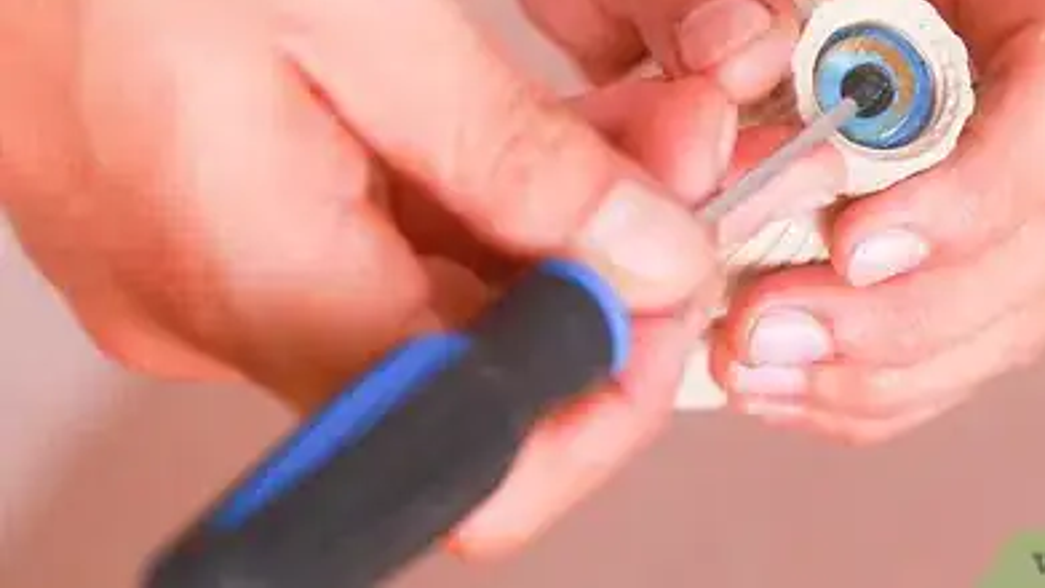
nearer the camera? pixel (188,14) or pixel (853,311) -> pixel (188,14)
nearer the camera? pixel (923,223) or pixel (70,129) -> pixel (70,129)
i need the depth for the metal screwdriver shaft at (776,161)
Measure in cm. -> 43.4
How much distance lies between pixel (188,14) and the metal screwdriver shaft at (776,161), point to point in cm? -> 9.5
